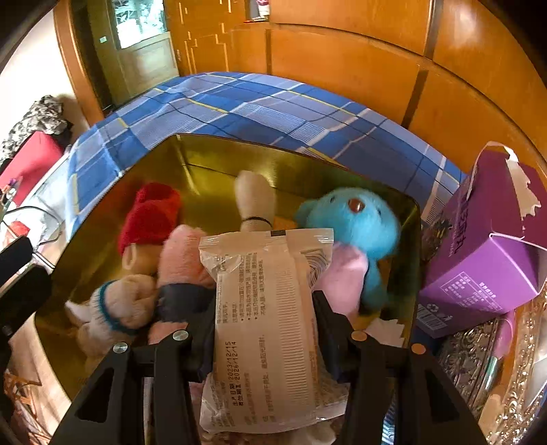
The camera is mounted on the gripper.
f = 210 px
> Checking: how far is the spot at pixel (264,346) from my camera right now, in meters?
From the lens, the spot at pixel (264,346) is about 0.078 m away.
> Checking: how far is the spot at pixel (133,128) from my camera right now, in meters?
From the lens, the spot at pixel (133,128) is about 0.333 m away.
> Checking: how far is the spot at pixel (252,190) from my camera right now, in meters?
From the lens, the spot at pixel (252,190) is about 0.162 m away.
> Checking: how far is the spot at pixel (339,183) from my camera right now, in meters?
From the lens, the spot at pixel (339,183) is about 0.177 m away.
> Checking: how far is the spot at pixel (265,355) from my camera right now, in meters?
From the lens, the spot at pixel (265,355) is about 0.076 m away.
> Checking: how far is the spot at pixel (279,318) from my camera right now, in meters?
From the lens, the spot at pixel (279,318) is about 0.085 m away.
